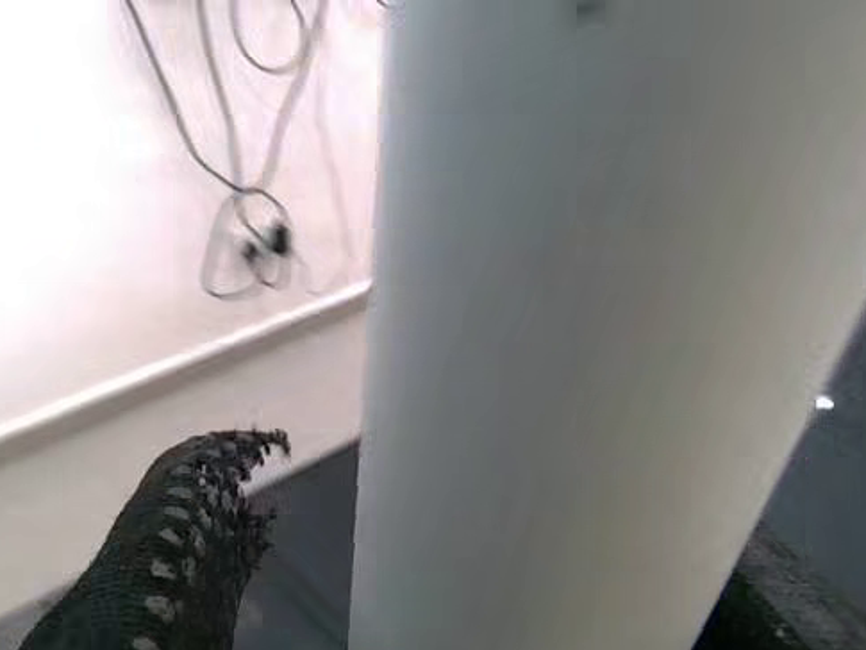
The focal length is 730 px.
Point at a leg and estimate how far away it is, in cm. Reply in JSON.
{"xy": [579, 413], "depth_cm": 5.2}
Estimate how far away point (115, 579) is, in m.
0.07
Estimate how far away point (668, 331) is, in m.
0.05
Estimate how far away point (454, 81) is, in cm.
4.7
